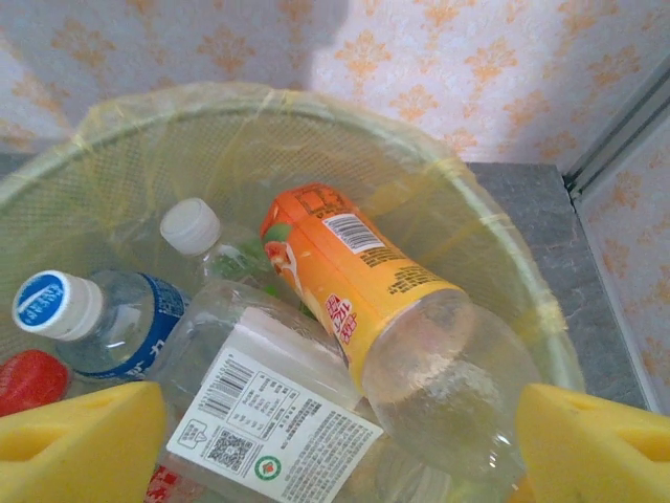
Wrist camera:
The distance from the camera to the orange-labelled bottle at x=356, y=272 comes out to 181 millimeters.
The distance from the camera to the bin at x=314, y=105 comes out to 218 millimeters.
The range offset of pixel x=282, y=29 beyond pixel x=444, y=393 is 254 millimeters.
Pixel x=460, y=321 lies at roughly 157 millimeters from the camera.
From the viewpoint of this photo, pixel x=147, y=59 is 426 millimeters away.
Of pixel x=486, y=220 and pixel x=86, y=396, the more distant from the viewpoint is pixel x=486, y=220.
